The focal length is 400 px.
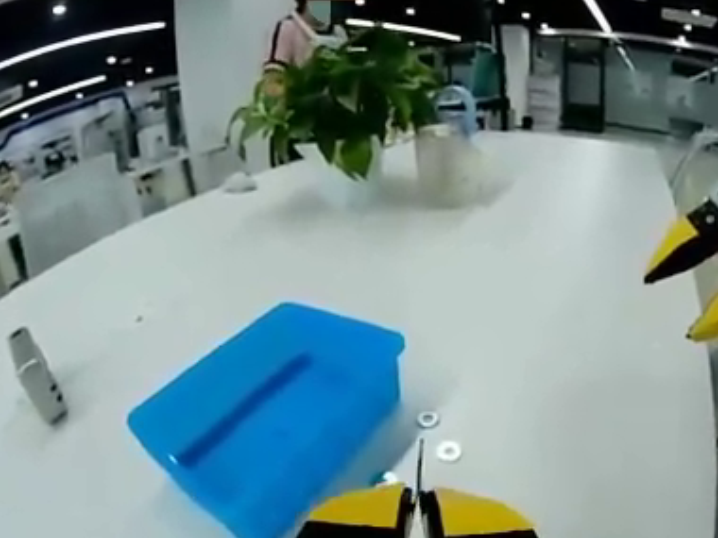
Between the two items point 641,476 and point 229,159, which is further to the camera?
point 229,159

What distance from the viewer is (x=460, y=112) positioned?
28.68 inches

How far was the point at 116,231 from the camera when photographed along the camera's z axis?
4.292 ft

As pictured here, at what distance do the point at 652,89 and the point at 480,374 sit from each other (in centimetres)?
604.8

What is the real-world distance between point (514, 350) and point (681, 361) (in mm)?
153

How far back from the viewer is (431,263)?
1.584 ft

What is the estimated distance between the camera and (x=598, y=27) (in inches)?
160.94

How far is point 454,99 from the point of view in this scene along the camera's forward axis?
2.384ft

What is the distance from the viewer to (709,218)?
0.174 meters

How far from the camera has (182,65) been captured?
339.3 cm

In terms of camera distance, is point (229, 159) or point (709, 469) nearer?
point (709, 469)

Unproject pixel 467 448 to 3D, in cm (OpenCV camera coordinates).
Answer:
(6.8, 11.7, 23.3)

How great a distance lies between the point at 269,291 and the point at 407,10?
5122mm

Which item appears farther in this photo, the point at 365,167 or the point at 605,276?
the point at 365,167

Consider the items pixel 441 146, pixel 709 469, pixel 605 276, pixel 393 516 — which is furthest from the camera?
pixel 441 146

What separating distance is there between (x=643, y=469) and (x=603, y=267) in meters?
0.296

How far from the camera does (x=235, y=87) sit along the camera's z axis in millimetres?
3185

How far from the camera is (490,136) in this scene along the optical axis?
140.6cm

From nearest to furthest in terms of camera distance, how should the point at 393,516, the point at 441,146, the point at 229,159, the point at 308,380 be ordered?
the point at 393,516
the point at 308,380
the point at 441,146
the point at 229,159

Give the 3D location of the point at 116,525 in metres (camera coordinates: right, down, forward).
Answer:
(-0.180, 0.172, 0.198)

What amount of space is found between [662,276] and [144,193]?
4037mm

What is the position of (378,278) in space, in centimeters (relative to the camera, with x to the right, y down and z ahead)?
(2.3, 1.1, 46.5)

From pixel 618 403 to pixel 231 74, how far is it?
12.147 ft
